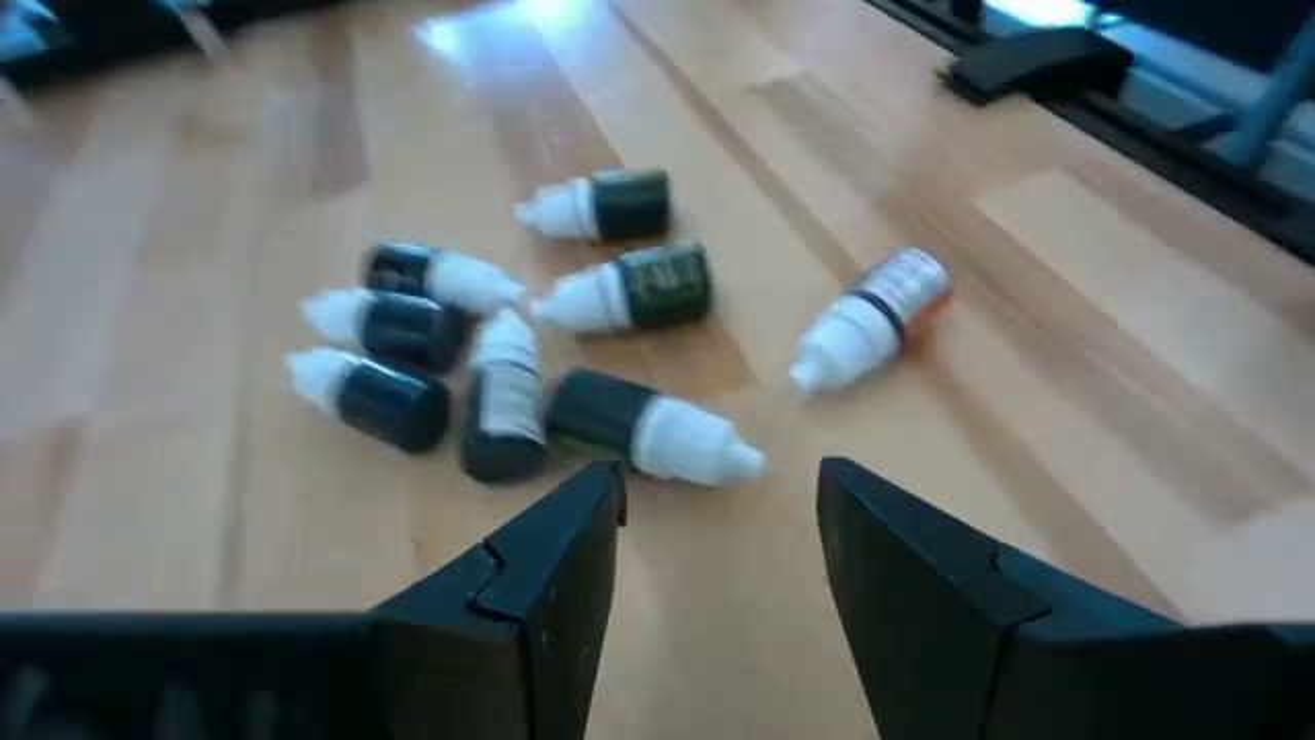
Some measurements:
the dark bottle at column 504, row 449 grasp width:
16 mm
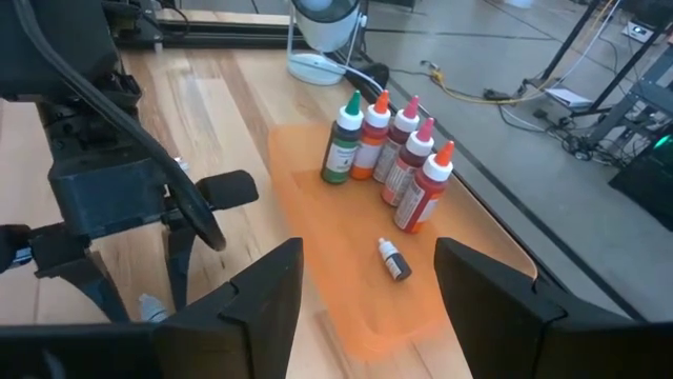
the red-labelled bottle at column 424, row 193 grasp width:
30 mm
